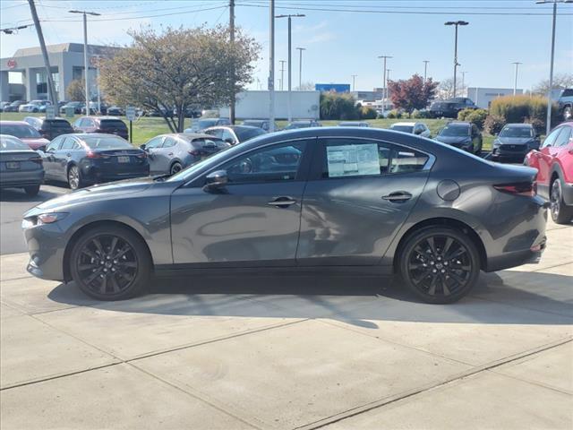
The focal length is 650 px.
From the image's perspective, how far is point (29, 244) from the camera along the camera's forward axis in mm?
6391

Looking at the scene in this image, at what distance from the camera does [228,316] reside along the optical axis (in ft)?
18.8

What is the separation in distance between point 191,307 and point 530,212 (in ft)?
10.8

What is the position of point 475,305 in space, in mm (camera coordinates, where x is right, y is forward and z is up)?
(1777, 6059, -845)

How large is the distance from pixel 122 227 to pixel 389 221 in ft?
8.32

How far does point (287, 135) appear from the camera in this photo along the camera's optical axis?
20.5 ft

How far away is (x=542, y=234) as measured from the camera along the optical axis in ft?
20.2

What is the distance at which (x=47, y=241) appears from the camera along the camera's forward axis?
20.4ft

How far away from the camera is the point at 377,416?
3756 mm

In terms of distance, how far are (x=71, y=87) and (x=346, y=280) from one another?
260 feet

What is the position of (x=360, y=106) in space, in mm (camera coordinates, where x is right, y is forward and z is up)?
(7416, 64812, 10922)

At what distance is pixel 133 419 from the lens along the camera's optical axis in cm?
377

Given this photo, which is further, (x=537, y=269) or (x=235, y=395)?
(x=537, y=269)

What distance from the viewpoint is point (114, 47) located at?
31453mm

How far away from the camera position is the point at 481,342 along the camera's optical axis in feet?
16.4

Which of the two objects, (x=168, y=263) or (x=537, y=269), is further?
(x=537, y=269)

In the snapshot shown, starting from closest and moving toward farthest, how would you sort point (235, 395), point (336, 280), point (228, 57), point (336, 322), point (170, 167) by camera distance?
point (235, 395)
point (336, 322)
point (336, 280)
point (170, 167)
point (228, 57)

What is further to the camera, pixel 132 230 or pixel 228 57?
pixel 228 57

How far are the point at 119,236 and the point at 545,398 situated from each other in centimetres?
395

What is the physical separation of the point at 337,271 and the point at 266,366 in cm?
174

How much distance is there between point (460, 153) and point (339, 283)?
183 centimetres

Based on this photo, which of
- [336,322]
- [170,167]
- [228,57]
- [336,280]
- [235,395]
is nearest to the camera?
[235,395]

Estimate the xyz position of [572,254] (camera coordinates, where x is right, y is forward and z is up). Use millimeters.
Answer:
(3659, 8258, -510)
